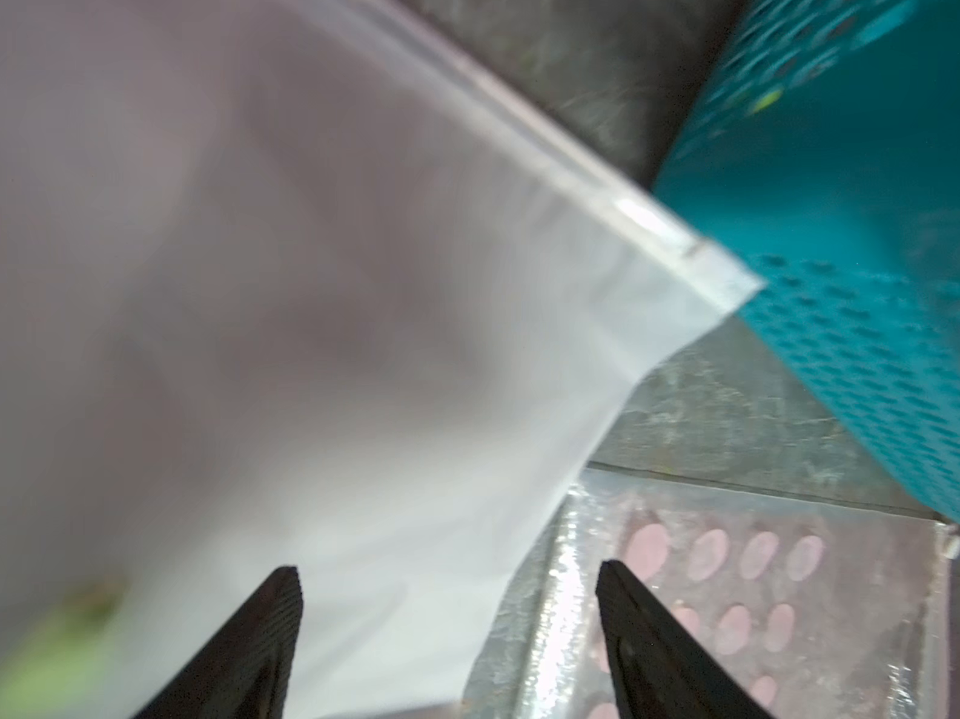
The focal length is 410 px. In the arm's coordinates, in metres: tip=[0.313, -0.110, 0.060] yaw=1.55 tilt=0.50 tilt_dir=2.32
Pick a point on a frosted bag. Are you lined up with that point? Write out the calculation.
Frosted bag: at (311, 307)
Going straight down, the gripper lands at: (399, 495)
Error right in the image ≈ -0.025 m
Error up in the image ≈ 0.059 m
Image right, in the arm's axes = (cos(yaw), sin(yaw)) = (cos(1.55), sin(1.55)) = (0.021, 1.000)
Image up, in the arm's axes = (-sin(yaw), cos(yaw)) = (-1.000, 0.021)
Move = error right × image right + error up × image up = -0.025 × (0.021, 1.000) + 0.059 × (-1.000, 0.021) = (-0.060, -0.024) m
New position = tip + move = (0.313, -0.110) + (-0.060, -0.024) = (0.253, -0.134) m
Distance to move = √((-0.060)² + (-0.024)²) = 0.065 m
Lined up (within 0.02 m)? 0.065 ≥ 0.02, so no
